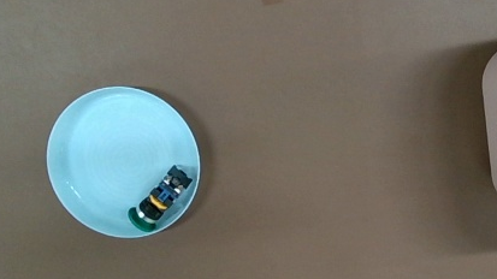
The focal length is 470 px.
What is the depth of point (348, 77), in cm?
54.7
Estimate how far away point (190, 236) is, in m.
0.584
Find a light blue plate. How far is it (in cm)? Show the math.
Pixel: (118, 138)
Edge pixels: (47, 162), (199, 162)
Size in the image = 199 − 47 = 152 px
Real size ≈ 18.6 cm
Distance = focal length × real size ÷ size in the image = 470 × 18.6 ÷ 152 = 57.5 cm
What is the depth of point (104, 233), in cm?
56.7
